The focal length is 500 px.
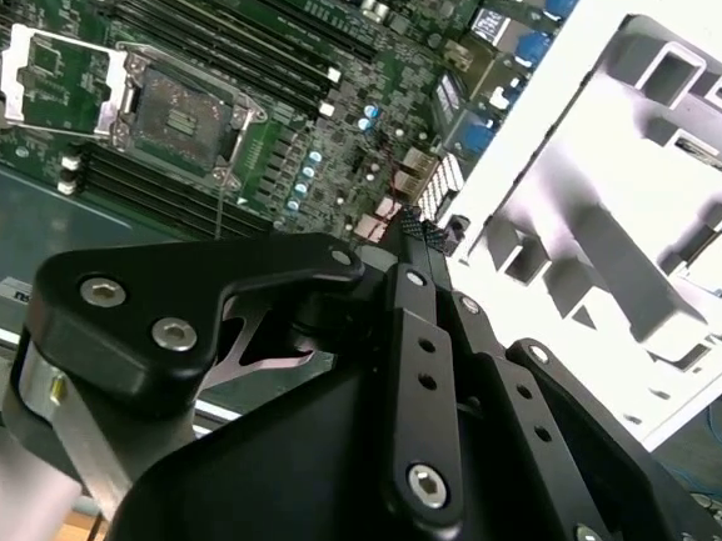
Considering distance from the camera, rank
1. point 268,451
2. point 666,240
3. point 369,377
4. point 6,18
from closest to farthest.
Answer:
point 268,451, point 369,377, point 6,18, point 666,240

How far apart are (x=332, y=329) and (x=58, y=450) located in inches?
2.16

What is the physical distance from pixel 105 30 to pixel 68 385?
31.9 cm

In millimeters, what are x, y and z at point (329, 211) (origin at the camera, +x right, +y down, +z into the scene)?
(-23, -44, 372)

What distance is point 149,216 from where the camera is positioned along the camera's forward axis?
1.245 ft

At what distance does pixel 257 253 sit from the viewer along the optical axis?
10.1 cm

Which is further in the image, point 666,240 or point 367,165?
point 666,240

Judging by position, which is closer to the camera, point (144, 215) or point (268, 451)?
point (268, 451)

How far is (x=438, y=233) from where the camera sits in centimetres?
16.0

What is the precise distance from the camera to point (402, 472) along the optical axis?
6.3 cm

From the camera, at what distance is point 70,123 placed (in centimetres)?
34.8

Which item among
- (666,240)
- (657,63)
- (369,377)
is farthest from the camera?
(666,240)

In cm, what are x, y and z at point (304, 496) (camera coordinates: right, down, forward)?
(-0.7, 2.9, 6.3)

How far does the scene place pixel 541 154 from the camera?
0.36 meters

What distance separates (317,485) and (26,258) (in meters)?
0.32

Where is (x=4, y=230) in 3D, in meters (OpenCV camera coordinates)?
(-0.228, -0.026, 0.319)

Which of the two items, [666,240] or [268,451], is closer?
[268,451]

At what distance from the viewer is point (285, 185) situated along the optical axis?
14.24 inches

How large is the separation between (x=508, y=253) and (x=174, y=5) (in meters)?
0.27

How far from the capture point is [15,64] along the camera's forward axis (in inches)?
11.29

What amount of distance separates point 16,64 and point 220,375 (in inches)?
11.48

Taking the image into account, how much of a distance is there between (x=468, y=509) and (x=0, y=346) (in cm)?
27.2

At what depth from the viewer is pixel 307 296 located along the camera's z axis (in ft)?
0.35
